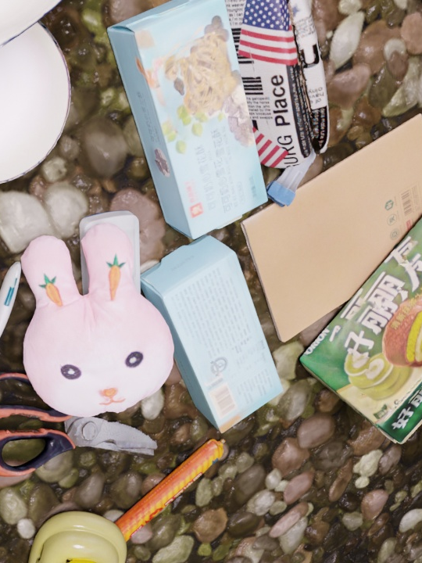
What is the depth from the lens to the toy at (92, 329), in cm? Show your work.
Edge pixels: (94, 224), (94, 416)
Physical span across the line of sight ≈ 15.3 cm
Span in the image = 416 - 224 = 192 px
Focal length ≈ 720 px
Distance = focal length · physical span / span in the image = 720 · 15.3 / 192 = 57.4 cm
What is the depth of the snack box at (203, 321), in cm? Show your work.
Edge pixels: (177, 249), (253, 413)
Physical span across the line of sight ≈ 16.3 cm
Span in the image = √((253 - 177)² + (413 - 249)²) = 181 px
Distance = focal length · physical span / span in the image = 720 · 16.3 / 181 = 64.8 cm
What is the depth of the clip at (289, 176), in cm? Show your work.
Edge pixels: (313, 151), (284, 206)
Physical span across the line of sight ≈ 5.5 cm
Span in the image = √((313 - 284)² + (206 - 151)²) = 62 px
Distance = focal length · physical span / span in the image = 720 · 5.5 / 62 = 63.9 cm
